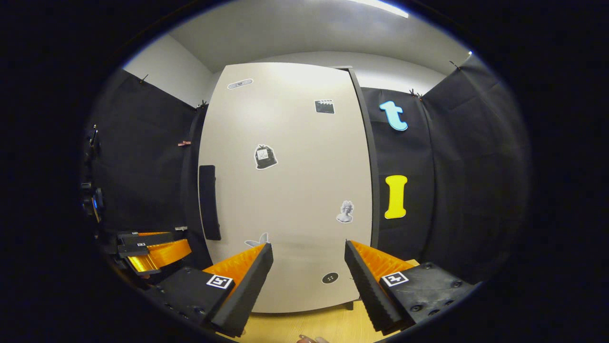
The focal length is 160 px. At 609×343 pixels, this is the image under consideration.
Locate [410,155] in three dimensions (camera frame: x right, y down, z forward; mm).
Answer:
(658, -140, 785)

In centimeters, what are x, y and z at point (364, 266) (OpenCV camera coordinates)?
(4.4, 7.8, 8.9)

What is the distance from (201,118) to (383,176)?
4.623 feet

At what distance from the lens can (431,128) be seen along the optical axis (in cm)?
75.2

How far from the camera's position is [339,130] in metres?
0.297

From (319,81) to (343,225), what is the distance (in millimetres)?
376

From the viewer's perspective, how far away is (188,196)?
2.751 ft

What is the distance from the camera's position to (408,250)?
2.362 ft

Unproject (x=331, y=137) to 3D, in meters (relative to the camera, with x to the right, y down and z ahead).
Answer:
(0.052, -0.084, 0.293)

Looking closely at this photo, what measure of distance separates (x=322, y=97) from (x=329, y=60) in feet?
3.853

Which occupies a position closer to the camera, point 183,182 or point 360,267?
point 360,267

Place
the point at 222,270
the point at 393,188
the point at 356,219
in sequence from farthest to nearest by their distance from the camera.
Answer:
the point at 393,188, the point at 356,219, the point at 222,270

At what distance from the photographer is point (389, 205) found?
0.777 metres

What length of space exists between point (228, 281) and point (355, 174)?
11.08 inches

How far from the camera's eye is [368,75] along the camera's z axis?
925 millimetres

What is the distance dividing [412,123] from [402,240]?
87.9 centimetres

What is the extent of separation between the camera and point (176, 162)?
2.644 ft

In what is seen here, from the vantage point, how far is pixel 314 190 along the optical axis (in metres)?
0.280

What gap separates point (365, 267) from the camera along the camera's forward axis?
0.286 ft

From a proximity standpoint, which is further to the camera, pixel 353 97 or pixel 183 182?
pixel 183 182

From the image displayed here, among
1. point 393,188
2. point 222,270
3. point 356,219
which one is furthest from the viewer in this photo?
point 393,188

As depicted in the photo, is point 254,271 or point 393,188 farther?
point 393,188

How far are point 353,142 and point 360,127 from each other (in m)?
0.046
